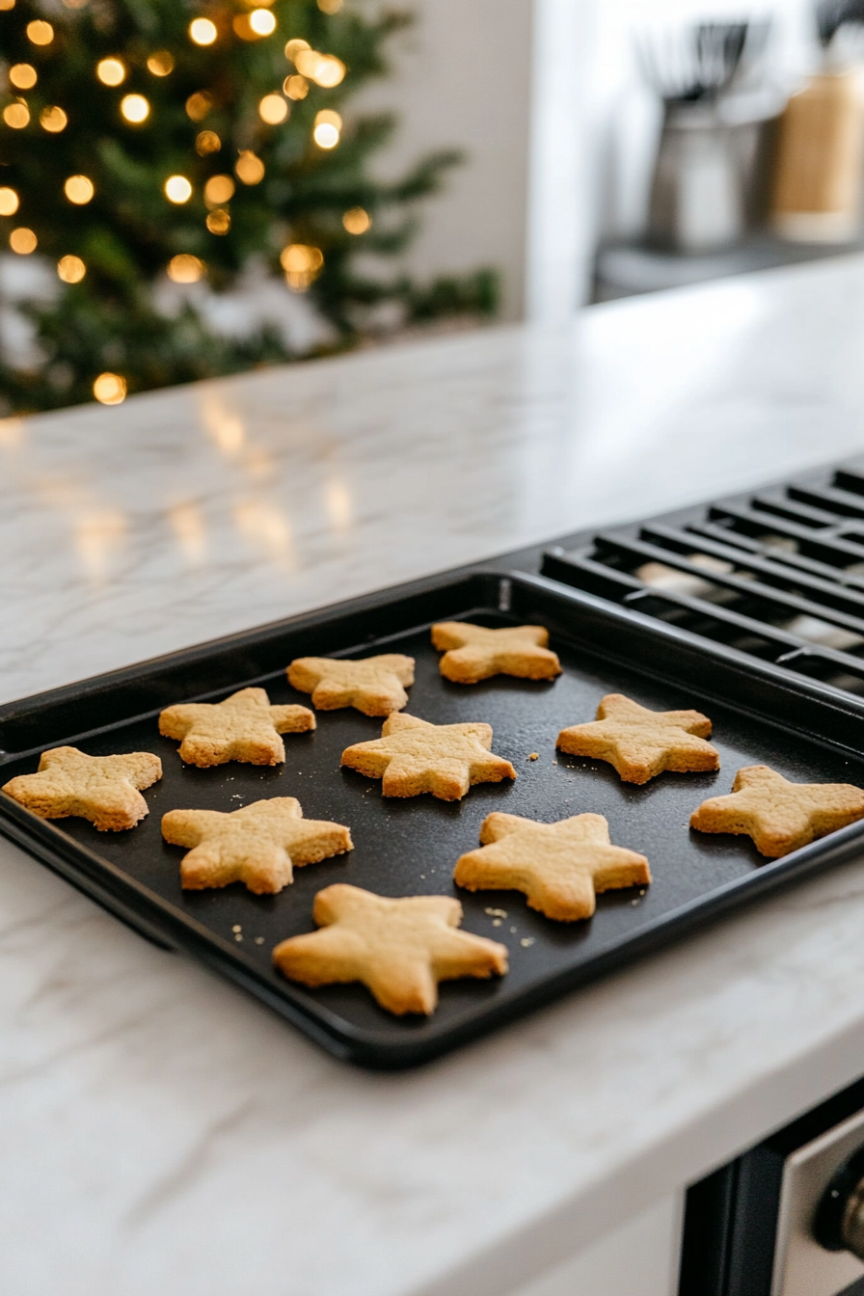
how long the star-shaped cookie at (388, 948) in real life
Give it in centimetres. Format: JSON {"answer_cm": 7.2}
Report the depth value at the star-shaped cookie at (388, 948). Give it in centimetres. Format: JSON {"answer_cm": 67.5}
